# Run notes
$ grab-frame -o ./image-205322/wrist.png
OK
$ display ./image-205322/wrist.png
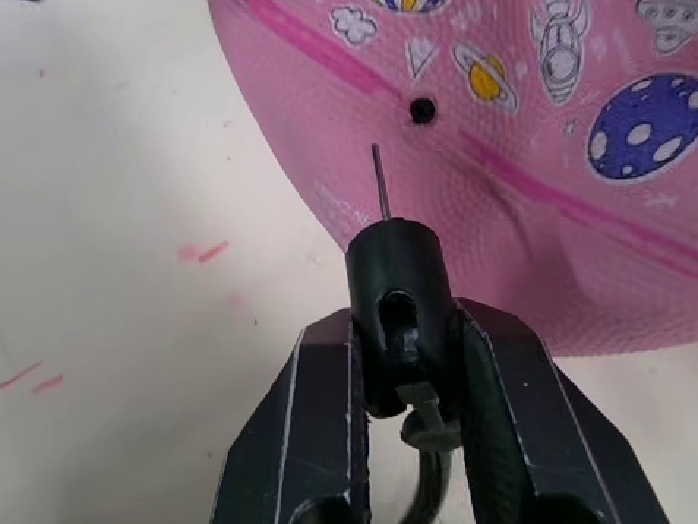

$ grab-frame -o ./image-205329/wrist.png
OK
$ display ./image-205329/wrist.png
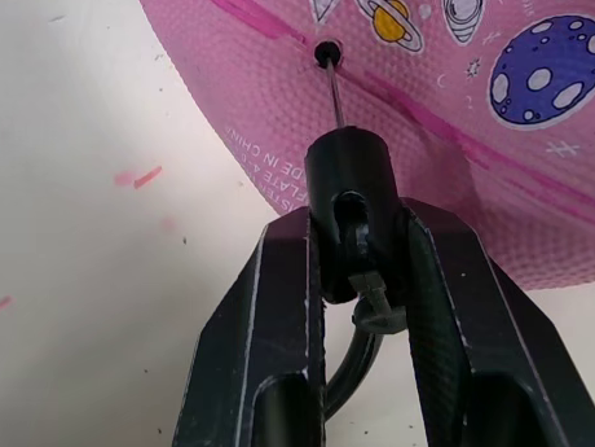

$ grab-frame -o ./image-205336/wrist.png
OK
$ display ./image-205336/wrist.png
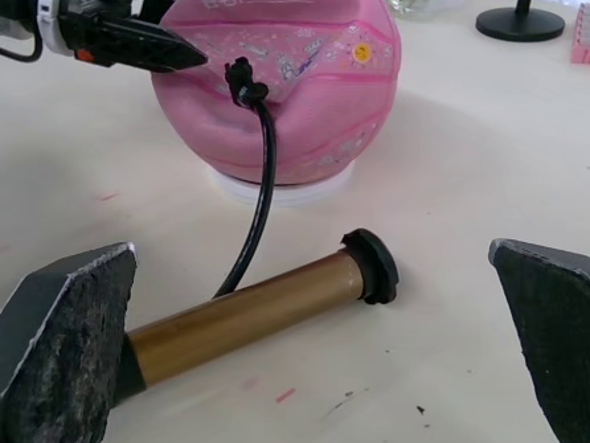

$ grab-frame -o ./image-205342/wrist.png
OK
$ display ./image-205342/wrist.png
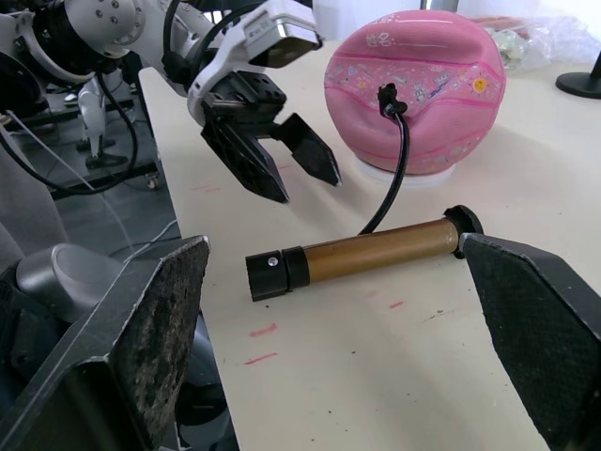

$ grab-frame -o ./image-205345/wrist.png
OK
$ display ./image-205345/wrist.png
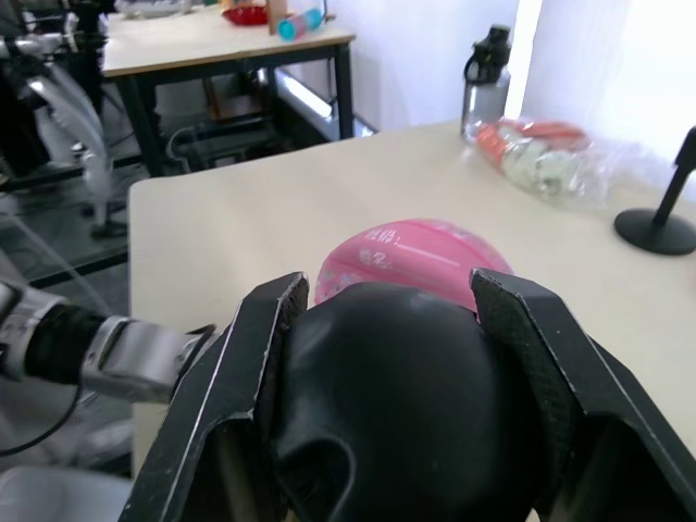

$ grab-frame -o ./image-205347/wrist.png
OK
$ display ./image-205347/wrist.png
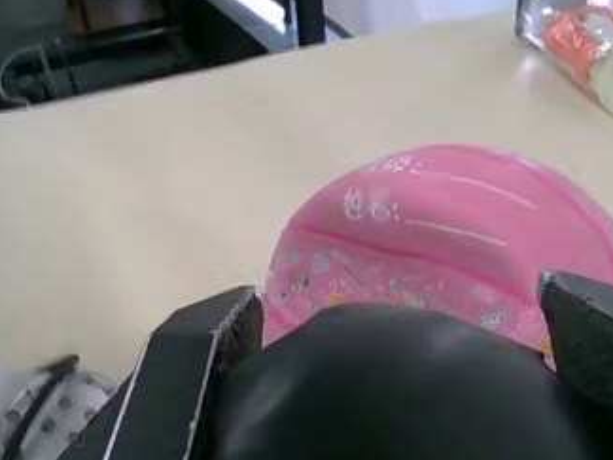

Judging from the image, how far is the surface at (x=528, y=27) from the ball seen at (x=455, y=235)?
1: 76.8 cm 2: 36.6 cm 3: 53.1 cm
3
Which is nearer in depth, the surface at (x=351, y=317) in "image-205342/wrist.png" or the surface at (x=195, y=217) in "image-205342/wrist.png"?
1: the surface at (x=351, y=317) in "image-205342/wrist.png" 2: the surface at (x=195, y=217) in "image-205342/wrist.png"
1
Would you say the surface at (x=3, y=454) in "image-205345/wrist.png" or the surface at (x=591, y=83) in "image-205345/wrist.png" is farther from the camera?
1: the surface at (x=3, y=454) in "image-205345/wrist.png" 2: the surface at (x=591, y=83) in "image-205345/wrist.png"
2
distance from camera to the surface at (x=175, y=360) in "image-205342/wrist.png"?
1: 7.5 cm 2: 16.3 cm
1
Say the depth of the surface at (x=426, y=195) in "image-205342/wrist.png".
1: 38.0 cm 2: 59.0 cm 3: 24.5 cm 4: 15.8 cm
1
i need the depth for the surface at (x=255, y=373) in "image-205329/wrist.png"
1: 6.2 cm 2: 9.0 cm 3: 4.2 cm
1
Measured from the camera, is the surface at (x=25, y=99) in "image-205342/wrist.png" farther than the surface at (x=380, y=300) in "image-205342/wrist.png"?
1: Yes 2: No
1
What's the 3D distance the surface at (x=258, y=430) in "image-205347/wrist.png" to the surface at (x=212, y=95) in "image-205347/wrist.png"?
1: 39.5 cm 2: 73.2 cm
2
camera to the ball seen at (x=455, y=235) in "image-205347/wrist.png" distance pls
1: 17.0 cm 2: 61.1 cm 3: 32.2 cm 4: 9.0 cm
3
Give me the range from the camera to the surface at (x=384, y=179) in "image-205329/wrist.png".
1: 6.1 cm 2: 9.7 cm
2
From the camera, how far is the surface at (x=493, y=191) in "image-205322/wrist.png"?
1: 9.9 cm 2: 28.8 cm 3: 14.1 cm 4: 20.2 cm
3
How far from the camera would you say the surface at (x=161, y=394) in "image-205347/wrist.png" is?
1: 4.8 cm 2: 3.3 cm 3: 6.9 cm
3
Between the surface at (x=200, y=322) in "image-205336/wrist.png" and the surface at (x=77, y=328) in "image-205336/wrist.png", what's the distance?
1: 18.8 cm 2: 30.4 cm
1
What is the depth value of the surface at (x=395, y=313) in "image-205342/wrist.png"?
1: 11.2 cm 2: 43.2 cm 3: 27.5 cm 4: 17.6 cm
3
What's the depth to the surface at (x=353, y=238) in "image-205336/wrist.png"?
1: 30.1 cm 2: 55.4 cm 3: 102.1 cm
1
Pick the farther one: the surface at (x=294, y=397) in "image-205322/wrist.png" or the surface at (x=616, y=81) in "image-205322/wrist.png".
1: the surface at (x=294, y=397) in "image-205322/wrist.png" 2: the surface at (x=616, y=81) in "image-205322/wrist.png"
2
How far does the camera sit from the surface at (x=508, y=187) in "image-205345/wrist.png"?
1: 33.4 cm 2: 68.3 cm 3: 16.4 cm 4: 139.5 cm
2
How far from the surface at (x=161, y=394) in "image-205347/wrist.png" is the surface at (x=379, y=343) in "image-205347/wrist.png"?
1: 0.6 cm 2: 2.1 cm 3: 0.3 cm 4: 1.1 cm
2
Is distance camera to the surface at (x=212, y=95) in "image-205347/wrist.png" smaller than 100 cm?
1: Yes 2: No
1
